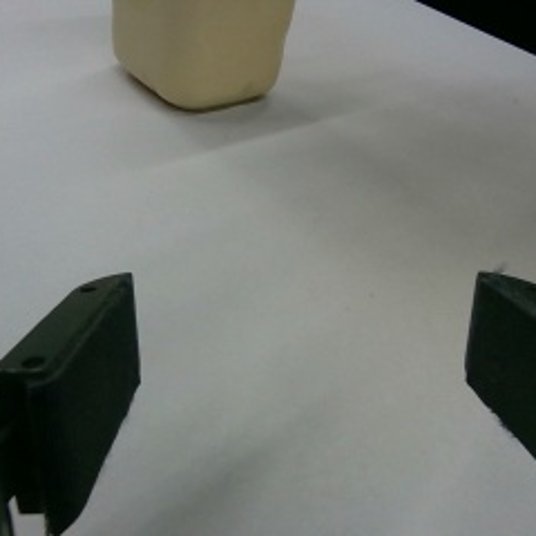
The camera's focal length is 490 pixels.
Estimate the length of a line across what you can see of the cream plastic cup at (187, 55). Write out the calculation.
Real span ≈ 9.9 cm
Opposite edges: (115, 55), (282, 55)
Span in the image = 282 - 115 = 167 px
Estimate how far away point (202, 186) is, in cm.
23.2
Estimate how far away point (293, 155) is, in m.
0.270
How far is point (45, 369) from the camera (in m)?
0.064
